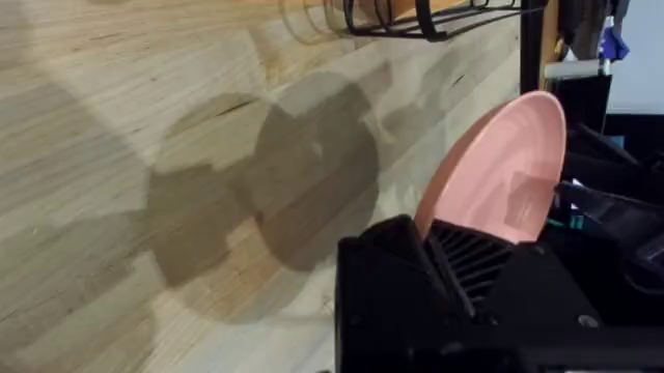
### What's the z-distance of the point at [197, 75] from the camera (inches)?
9.3

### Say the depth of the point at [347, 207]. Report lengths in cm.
39.0

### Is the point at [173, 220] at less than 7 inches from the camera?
no

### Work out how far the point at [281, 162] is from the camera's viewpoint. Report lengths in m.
0.306

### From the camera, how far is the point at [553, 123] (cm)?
23.2

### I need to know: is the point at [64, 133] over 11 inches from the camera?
no

